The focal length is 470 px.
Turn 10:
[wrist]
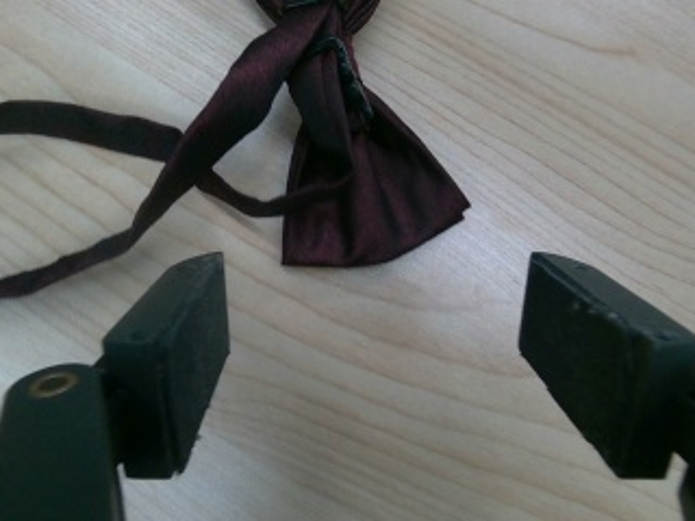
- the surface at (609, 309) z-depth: 7.6 centimeters
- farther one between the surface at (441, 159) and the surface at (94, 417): The surface at (441, 159)
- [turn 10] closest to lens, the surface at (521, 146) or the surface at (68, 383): The surface at (68, 383)
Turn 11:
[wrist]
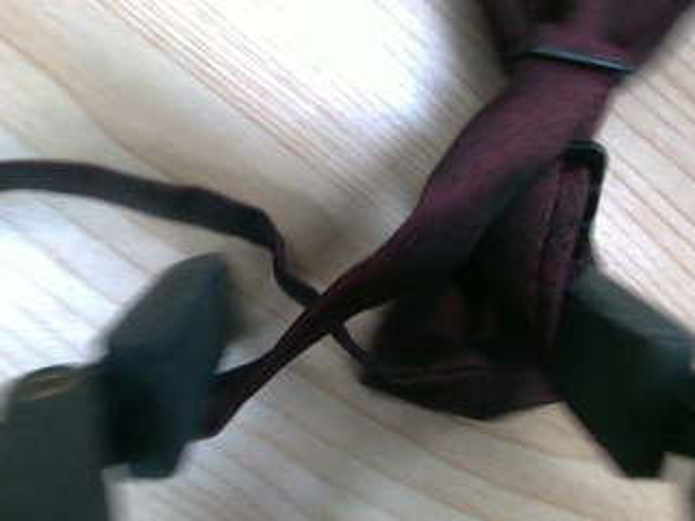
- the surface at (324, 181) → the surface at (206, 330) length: 4.1 centimeters
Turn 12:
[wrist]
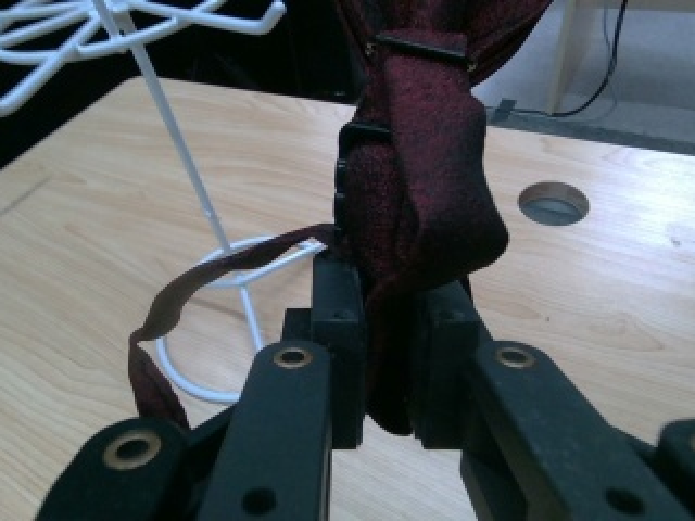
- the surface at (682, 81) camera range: 152.1 centimeters
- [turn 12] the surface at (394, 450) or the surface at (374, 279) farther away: The surface at (394, 450)
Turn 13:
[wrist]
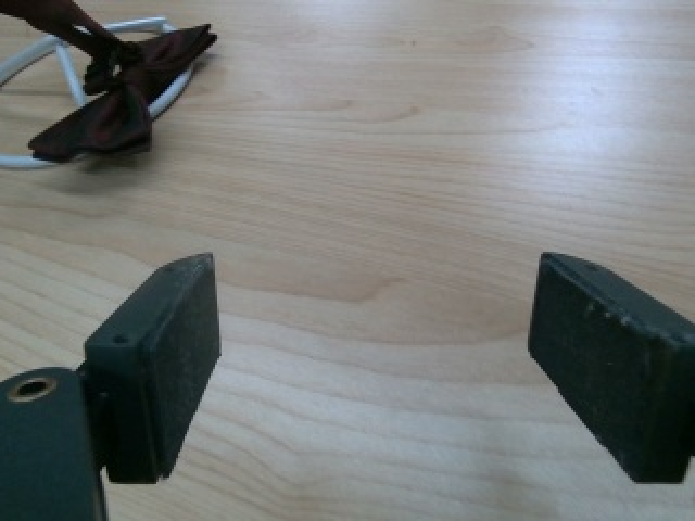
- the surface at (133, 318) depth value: 7.4 centimeters
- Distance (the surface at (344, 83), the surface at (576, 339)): 19.5 centimeters
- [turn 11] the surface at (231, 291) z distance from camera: 10.3 centimeters
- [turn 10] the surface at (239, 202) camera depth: 15.0 centimeters
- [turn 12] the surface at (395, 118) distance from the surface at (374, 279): 2.9 centimeters
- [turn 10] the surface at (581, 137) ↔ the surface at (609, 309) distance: 10.3 centimeters
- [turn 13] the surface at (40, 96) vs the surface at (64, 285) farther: The surface at (40, 96)
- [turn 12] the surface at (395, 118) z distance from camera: 7.7 centimeters
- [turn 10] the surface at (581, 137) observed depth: 15.9 centimeters
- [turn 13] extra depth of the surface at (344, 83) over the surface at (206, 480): 10.7 centimeters
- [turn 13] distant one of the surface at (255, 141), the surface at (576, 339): The surface at (255, 141)
